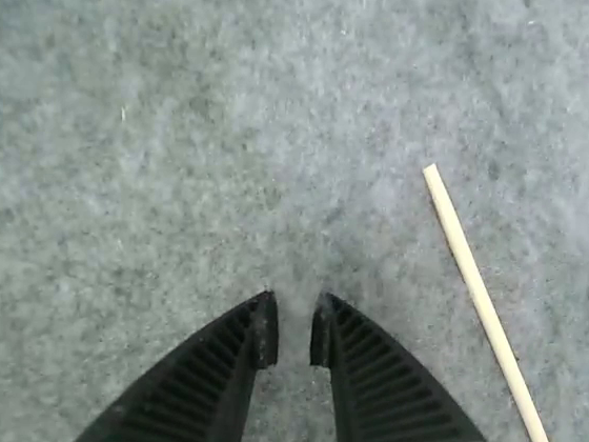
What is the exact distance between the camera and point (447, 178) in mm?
171

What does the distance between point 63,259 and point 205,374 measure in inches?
2.12

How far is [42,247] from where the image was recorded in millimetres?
124

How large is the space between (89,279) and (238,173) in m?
0.050

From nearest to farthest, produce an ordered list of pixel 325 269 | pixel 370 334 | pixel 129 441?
1. pixel 129 441
2. pixel 370 334
3. pixel 325 269

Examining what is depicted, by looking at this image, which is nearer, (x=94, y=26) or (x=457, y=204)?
(x=94, y=26)

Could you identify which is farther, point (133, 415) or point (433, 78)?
point (433, 78)

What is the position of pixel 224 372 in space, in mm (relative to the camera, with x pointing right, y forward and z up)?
(-15, 102, -32)

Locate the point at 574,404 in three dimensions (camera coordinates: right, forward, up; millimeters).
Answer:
(117, 196, -76)

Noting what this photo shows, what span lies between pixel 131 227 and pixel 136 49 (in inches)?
1.89

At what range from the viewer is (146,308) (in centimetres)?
13.4

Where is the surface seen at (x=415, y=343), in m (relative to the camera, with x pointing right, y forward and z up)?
(0.043, 0.167, -0.043)

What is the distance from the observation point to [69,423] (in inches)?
5.01

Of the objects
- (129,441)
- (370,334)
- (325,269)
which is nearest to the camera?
(129,441)

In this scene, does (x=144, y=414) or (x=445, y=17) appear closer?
(x=144, y=414)

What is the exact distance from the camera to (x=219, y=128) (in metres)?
0.140

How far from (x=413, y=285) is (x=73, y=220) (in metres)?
0.110

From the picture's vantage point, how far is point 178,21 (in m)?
0.135

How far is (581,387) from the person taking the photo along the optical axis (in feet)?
0.647

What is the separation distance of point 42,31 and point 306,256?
9.4cm

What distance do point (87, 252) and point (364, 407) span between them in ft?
0.270

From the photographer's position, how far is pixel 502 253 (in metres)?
0.180

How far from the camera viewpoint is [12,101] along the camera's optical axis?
121mm
